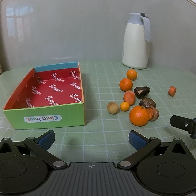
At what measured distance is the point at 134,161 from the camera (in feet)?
0.20

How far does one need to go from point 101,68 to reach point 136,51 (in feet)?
0.56

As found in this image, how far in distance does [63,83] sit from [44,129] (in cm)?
19.0

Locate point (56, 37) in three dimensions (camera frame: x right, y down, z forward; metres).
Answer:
(-0.212, -0.320, 0.498)

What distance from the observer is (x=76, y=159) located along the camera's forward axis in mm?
157

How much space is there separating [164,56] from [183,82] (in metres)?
0.23

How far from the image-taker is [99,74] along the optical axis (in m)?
0.42

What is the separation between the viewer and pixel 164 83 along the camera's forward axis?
389 millimetres

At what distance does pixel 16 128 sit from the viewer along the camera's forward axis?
19.0 centimetres

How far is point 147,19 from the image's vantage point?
33.2cm

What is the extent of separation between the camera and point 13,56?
1.711 feet

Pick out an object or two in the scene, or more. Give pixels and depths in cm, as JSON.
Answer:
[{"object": "green checked cloth", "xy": [101, 135], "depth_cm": 19.8}, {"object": "white thermos jug", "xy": [136, 41], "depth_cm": 41.1}, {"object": "brown round fruit", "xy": [112, 107], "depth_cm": 23.8}, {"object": "open box", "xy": [44, 118], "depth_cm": 18.7}]

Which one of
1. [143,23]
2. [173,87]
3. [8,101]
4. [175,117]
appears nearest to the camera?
[175,117]

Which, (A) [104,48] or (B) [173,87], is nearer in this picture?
(B) [173,87]

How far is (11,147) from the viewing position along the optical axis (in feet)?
0.20

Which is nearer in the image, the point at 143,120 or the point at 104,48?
the point at 143,120

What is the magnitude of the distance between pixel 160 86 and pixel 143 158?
0.37 metres

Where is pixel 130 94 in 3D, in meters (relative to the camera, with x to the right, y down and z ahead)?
(0.079, -0.008, 0.268)
